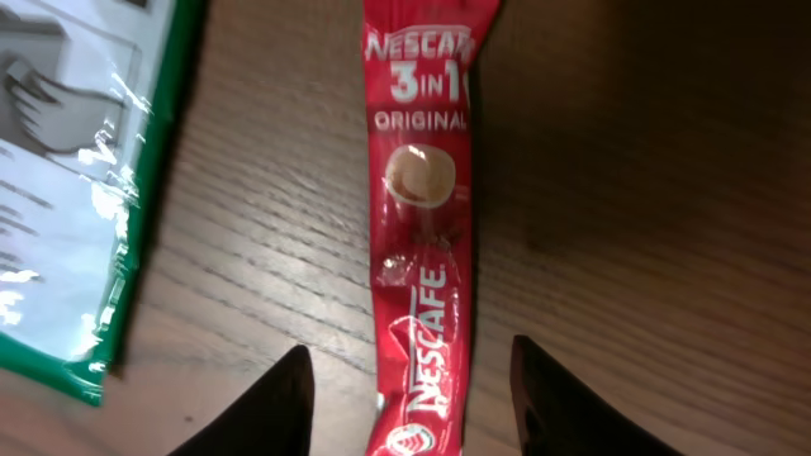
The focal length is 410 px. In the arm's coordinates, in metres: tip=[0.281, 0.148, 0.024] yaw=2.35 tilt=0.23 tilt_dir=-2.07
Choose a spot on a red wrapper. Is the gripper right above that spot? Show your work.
Red wrapper: pixel (423, 33)
Going straight down, the gripper lands at: (407, 330)
Offset right in the image ≈ 0.003 m
Offset up in the image ≈ 0.079 m
Image right, in the arm's axes = (cos(yaw), sin(yaw)) = (cos(2.35), sin(2.35)) = (-0.703, 0.711)
Image up, in the arm's axes = (-sin(yaw), cos(yaw)) = (-0.711, -0.703)
Move = offset right × image right + offset up × image up = 0.003 × (-0.703, 0.711) + 0.079 × (-0.711, -0.703) = (-0.058, -0.053) m
Goal = tip + move = (0.281, 0.148) + (-0.058, -0.053) = (0.223, 0.095) m
Length of the move = √((-0.058)² + (-0.053)²) = 0.079 m
Lined up (within 0.02 m)? 0.079 ≥ 0.02, so no
